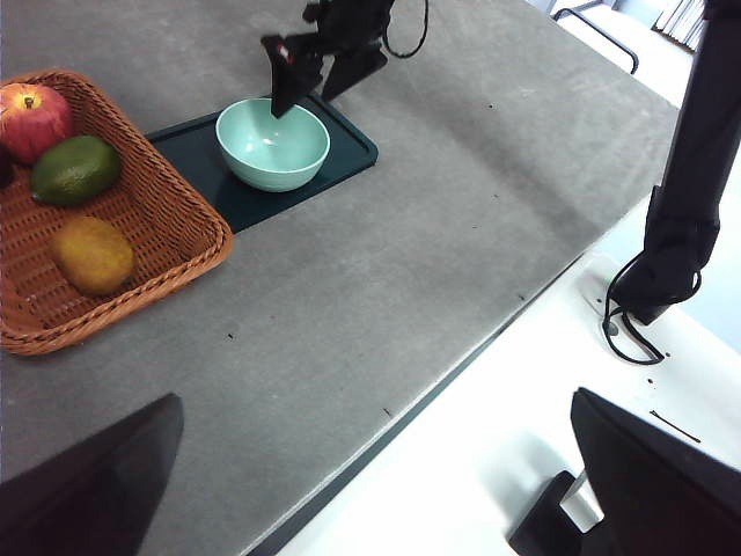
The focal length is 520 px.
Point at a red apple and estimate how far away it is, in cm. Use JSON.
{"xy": [35, 112], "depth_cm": 47.6}
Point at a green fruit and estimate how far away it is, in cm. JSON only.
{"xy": [81, 167], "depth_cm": 47.8}
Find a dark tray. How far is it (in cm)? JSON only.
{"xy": [189, 144], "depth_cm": 60.6}
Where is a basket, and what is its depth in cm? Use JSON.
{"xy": [178, 238], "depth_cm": 49.7}
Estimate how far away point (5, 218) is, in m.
0.481
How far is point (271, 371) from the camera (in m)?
0.468
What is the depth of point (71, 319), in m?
0.443
